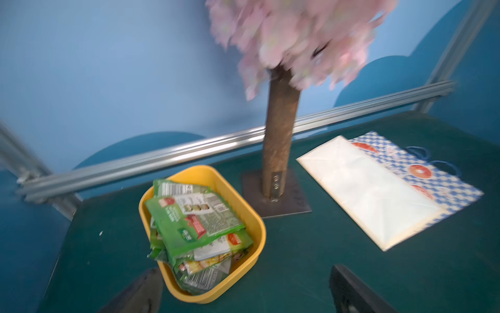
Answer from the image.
**Judging by the photo, is the metal base plate at column 290, row 204 more to the left or more to the right than the yellow tray at column 204, row 175?**
right

**Assess: does a 0.34 m forward motion of the gripper leave the fingertips short of the metal base plate at column 290, row 204?**
Nope

